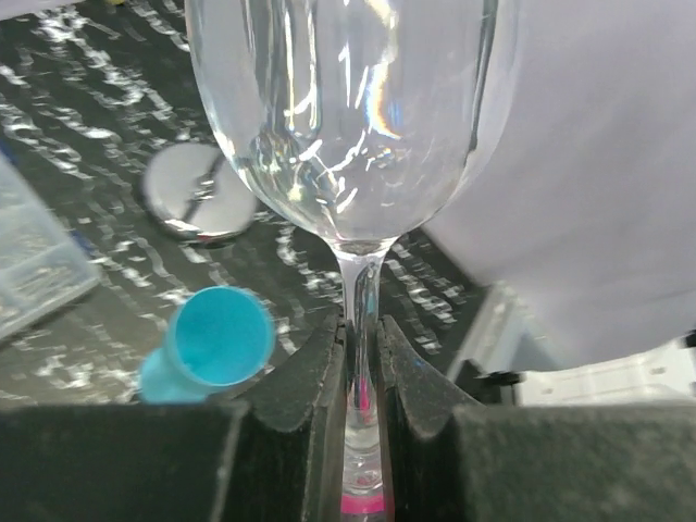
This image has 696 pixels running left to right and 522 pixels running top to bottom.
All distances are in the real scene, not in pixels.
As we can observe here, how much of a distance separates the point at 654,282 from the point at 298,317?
0.545 metres

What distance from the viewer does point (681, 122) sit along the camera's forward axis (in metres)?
0.555

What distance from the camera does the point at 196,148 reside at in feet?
2.057

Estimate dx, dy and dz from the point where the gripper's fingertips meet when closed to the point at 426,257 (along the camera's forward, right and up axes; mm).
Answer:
(646, 130, 26)

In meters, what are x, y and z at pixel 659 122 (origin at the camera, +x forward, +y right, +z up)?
(0.567, 0.390, 0.174)

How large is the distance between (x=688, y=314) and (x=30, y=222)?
88.2 centimetres

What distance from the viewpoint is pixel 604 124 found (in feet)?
1.978

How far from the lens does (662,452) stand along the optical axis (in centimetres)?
3.0

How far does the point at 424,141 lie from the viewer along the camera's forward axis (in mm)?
82

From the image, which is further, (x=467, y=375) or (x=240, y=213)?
(x=467, y=375)

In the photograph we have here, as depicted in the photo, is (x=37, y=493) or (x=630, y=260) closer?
(x=37, y=493)

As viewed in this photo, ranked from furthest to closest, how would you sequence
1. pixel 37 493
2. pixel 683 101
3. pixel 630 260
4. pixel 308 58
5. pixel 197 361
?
pixel 630 260, pixel 683 101, pixel 197 361, pixel 308 58, pixel 37 493

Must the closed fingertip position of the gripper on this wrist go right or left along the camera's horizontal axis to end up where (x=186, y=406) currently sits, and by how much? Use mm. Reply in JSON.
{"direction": "left", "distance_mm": 16}

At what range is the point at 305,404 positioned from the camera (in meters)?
0.077

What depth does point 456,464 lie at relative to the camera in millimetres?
33

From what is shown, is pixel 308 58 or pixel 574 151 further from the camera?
pixel 574 151

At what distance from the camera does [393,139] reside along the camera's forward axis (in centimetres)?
8.1

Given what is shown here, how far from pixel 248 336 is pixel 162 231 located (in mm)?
226

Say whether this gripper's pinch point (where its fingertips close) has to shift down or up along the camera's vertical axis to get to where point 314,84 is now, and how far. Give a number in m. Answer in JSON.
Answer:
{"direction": "up", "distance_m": 0.047}

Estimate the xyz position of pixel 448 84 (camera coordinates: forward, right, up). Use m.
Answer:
(0.078, 0.017, 0.030)

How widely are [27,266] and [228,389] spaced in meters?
0.230

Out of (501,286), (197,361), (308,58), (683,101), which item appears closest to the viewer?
(308,58)

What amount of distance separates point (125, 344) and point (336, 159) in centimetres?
48.6

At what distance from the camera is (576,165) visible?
2.141 ft

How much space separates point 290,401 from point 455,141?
54 mm

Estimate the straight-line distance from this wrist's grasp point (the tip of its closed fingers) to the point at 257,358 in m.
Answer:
0.268

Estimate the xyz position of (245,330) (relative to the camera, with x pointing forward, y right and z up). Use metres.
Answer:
(0.423, -0.091, -0.061)
